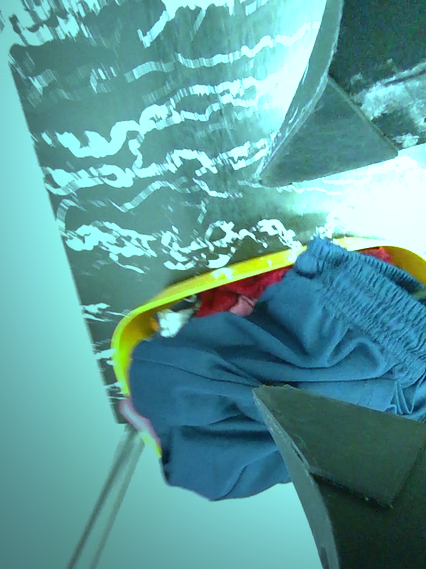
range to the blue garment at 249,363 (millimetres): 264
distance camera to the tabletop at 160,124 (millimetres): 388
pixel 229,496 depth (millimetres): 263
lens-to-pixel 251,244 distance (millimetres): 418
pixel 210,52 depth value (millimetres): 363
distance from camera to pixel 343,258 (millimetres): 270
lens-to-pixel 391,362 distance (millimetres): 253
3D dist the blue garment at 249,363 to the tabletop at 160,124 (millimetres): 284
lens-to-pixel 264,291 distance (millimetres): 296
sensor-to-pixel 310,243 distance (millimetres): 281
